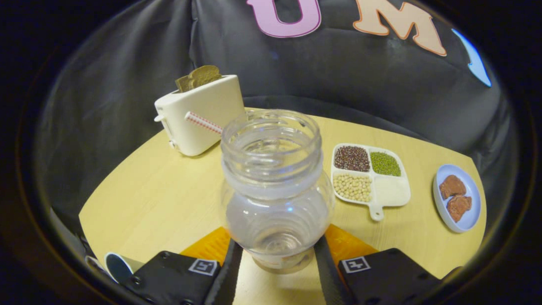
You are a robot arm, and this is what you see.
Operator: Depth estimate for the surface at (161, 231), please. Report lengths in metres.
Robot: 0.218 m
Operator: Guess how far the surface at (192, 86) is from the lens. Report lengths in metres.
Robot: 0.338 m
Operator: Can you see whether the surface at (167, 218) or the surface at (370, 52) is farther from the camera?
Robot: the surface at (370, 52)
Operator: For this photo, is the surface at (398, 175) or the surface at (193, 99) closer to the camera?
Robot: the surface at (398, 175)
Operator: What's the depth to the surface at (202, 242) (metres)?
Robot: 0.097 m
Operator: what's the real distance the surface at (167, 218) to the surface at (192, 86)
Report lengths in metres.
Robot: 0.341 m
